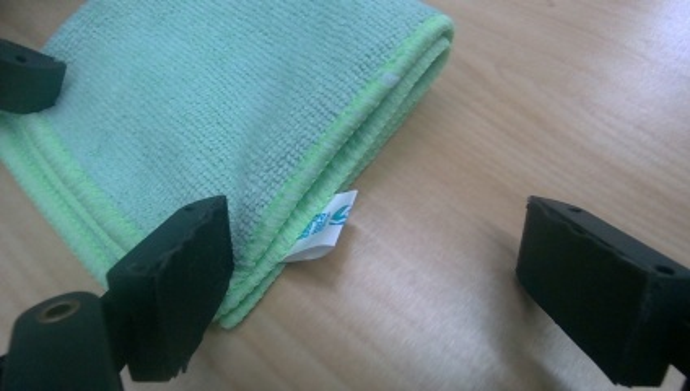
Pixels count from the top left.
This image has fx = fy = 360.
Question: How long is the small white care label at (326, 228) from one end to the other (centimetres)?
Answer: 2.2 centimetres

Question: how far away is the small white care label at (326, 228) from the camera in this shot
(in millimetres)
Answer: 88 millimetres

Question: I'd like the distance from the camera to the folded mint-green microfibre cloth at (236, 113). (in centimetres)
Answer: 10.0 centimetres

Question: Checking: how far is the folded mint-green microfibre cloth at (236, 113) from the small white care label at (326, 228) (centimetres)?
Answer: 4.2 centimetres

